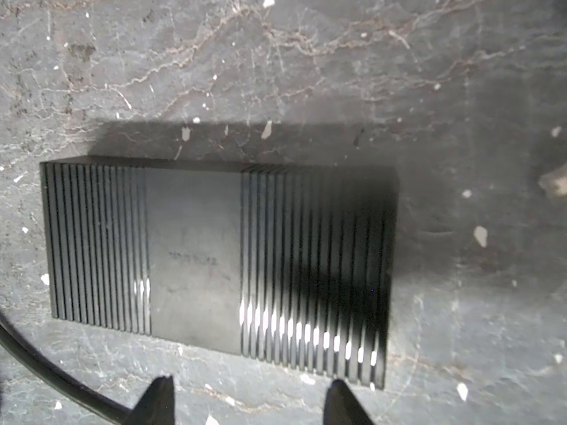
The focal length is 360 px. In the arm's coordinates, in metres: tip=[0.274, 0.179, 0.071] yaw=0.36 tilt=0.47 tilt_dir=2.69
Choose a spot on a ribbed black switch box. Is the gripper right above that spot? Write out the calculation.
Ribbed black switch box: pixel (237, 259)
Where the gripper would land: (279, 328)
Offset right in the picture: about -0.015 m
Offset up in the picture: about 0.022 m
Picture right, in the arm's axes = (cos(yaw), sin(yaw)) = (cos(0.36), sin(0.36)) = (0.936, 0.352)
Picture up, in the arm's axes = (-sin(yaw), cos(yaw)) = (-0.352, 0.936)
Move = offset right * picture right + offset up * picture up = -0.015 * (0.936, 0.352) + 0.022 * (-0.352, 0.936) = (-0.022, 0.015) m
Goal = tip + move = (0.274, 0.179) + (-0.022, 0.015) = (0.252, 0.194) m
Length of the move = sqrt((-0.022)^2 + 0.015^2) = 0.027 m
Lined up (within 0.02 m)? 0.027 >= 0.02, so no
